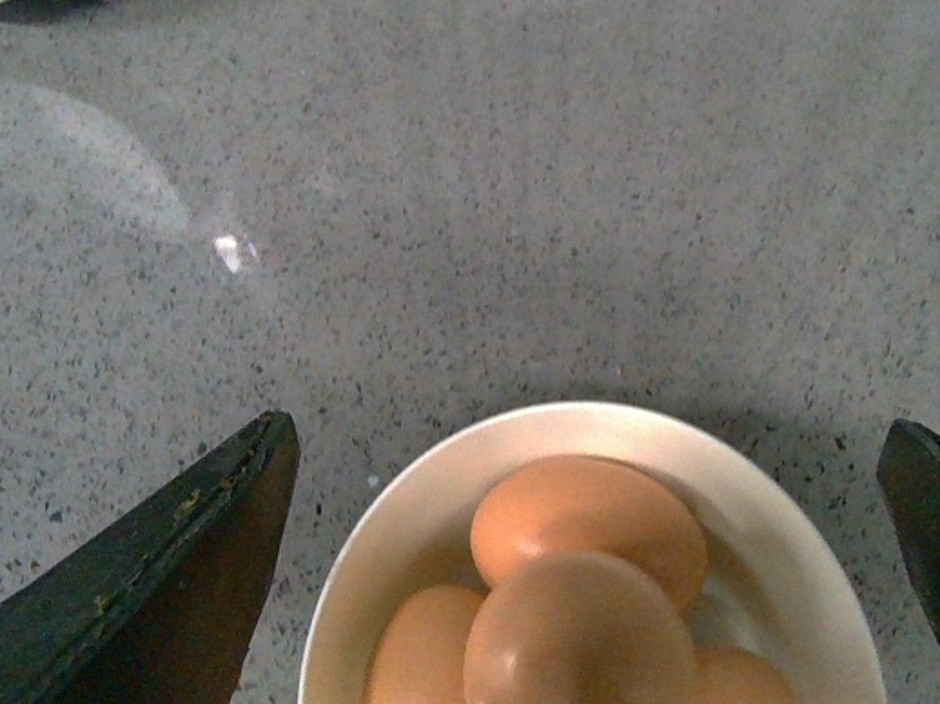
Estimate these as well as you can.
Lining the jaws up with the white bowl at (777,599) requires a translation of 51 mm right and 76 mm down.
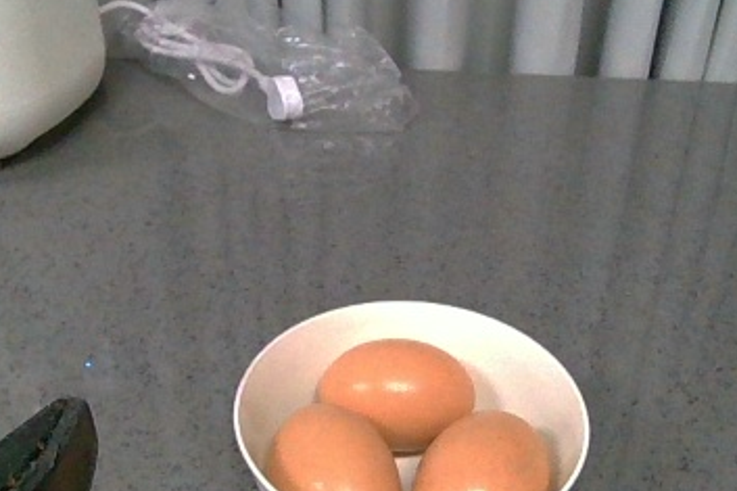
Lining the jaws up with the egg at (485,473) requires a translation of 33 mm right and 119 mm down.
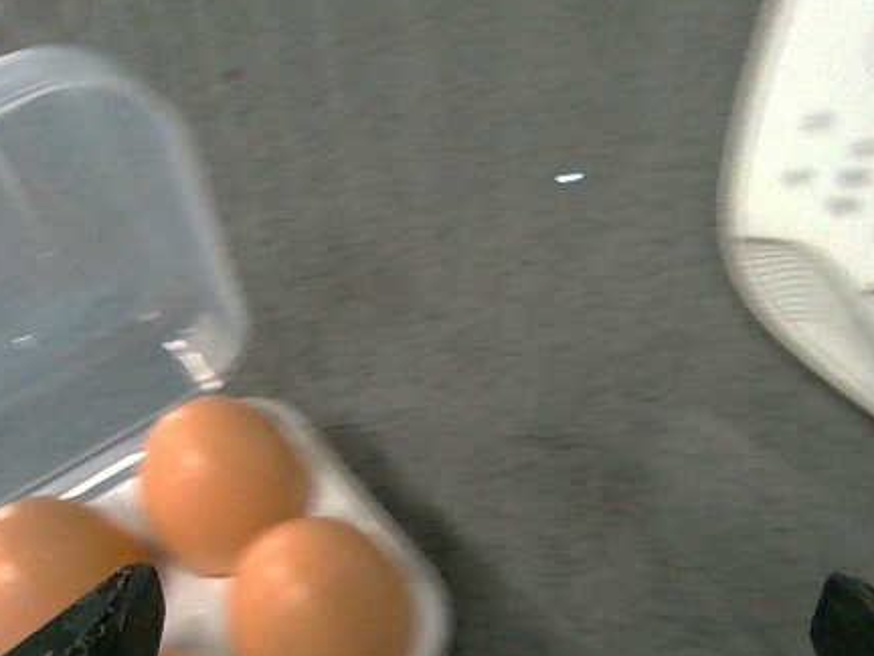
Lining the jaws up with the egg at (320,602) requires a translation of 27 mm left and 49 mm down.
